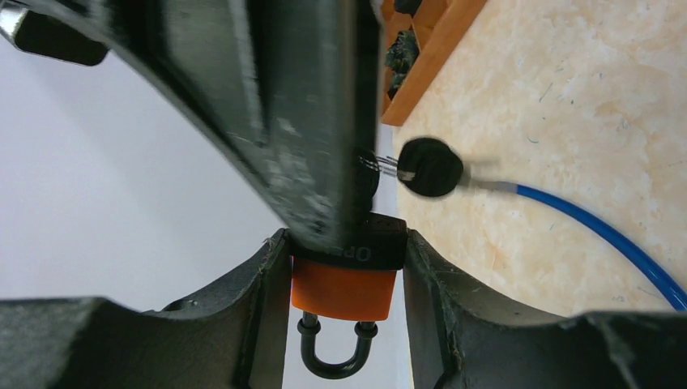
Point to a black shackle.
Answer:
[330, 361]

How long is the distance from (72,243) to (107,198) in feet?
0.278

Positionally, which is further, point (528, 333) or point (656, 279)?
point (656, 279)

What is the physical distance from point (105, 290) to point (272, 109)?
0.599m

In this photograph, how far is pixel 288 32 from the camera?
82 millimetres

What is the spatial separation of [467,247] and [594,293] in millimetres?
185

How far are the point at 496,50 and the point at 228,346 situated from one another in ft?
1.711

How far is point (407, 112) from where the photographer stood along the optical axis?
27.18 inches

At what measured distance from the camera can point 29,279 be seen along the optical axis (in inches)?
20.44

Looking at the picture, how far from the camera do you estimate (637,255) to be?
28.5 centimetres

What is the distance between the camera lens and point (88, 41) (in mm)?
161

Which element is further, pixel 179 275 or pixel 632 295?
pixel 179 275

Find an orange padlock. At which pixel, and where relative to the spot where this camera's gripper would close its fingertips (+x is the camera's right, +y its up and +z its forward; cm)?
[344, 290], offset (-0.2, -1.8, -1.5)

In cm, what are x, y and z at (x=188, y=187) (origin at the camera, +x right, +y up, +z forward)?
(-28.5, 1.2, 61.7)

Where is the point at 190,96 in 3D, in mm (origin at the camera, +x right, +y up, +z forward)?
(-42, 26, 92)

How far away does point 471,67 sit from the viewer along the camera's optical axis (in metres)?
0.526

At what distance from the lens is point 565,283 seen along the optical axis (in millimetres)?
353

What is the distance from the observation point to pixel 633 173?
301 millimetres

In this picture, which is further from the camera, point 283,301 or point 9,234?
point 9,234
